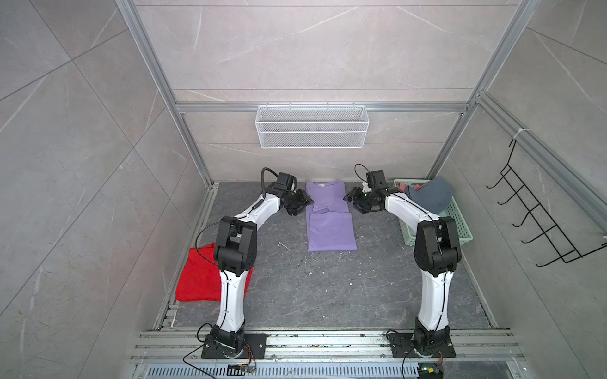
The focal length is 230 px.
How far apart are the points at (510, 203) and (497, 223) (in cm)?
9.8
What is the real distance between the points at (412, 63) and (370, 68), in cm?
15.2
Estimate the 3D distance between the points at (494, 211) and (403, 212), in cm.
45.3
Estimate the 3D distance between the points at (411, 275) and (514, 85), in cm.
75.0
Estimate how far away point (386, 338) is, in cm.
75.1
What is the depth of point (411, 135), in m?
1.049
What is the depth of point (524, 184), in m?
0.722
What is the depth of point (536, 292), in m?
0.695
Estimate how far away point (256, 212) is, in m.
0.639
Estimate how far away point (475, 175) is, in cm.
93.8
